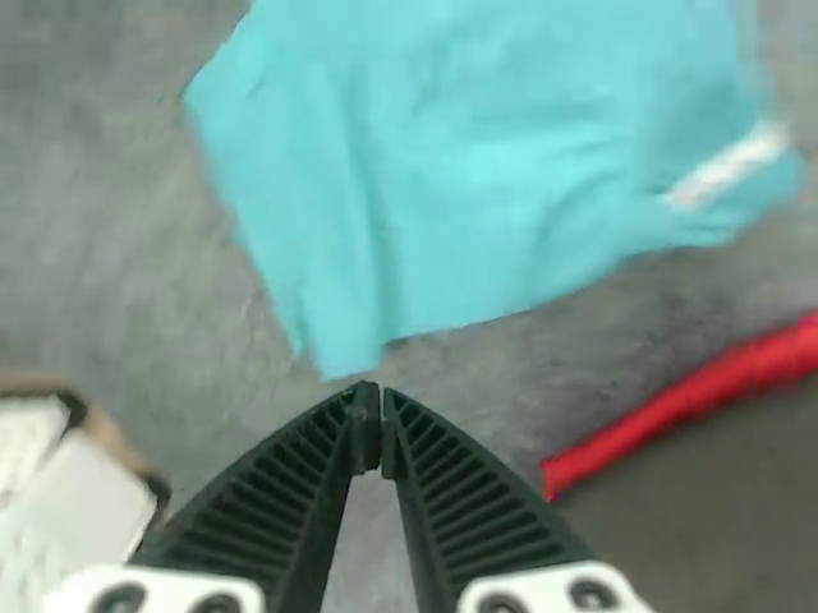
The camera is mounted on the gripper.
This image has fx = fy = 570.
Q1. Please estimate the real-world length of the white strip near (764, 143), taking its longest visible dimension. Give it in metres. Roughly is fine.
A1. Around 0.05 m.

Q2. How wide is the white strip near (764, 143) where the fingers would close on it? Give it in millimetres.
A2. Around 15 mm.

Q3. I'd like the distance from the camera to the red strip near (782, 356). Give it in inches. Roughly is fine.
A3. Around 10 in.

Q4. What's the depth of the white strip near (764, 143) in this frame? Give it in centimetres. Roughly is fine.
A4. Around 24 cm.

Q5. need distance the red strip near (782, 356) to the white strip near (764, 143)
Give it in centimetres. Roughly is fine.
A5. Around 9 cm.

